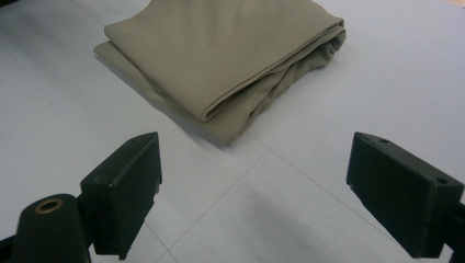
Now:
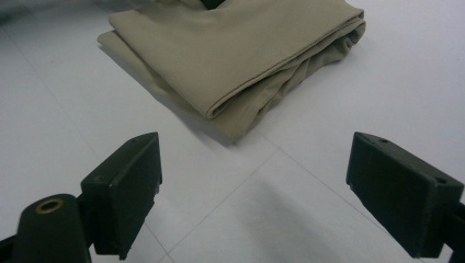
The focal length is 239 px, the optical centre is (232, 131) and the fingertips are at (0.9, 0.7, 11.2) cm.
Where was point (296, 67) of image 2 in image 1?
[284, 71]
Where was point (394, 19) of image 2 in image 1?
[372, 26]
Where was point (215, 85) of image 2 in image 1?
[208, 90]
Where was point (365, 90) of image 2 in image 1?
[348, 93]
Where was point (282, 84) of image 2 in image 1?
[271, 89]
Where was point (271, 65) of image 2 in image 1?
[260, 69]
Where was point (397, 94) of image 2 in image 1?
[377, 97]
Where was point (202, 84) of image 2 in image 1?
[196, 89]
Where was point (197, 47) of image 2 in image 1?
[191, 55]
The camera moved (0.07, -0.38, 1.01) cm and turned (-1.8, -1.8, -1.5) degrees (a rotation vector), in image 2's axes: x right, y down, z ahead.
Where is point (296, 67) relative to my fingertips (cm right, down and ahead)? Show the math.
Match in image 1: (284, 71)
Lens distortion: small
Corrected for the turn = (284, 71) rotated by (1.8, 1.8, 1.5) degrees = (294, 64)
Parallax in y = 64 - 67 = -3 px, too small to triangulate
Depth ≈ 17.3 cm
Right of the camera = (x - centre x) · depth / focal length = (296 - 232) · 17.3 / 239 = 4.6 cm
Down from the camera = (y - centre y) · depth / focal length = (67 - 131) · 17.3 / 239 = -4.6 cm
From the fingertips = (right, down, depth) - fingertips = (4.6, -4.6, 17.3) - (0.9, 0.7, 11.2) = (3.7, -5.3, 6.1) cm
Between the fingers? no
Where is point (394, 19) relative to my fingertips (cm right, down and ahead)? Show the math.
Match in image 1: (372, 26)
Lens distortion: small
Corrected for the turn = (372, 26) rotated by (1.8, 1.8, 1.5) degrees = (387, 19)
Parallax in x = 387 - 394 = -7 px, too small to triangulate
Depth ≈ 24.0 cm
Right of the camera ≈ 16.5 cm
Down from the camera ≈ -11.4 cm
From the fingertips = (right, down, depth) - fingertips = (16.5, -11.4, 24.0) - (0.9, 0.7, 11.2) = (15.6, -12.1, 12.8) cm
Between the fingers? no
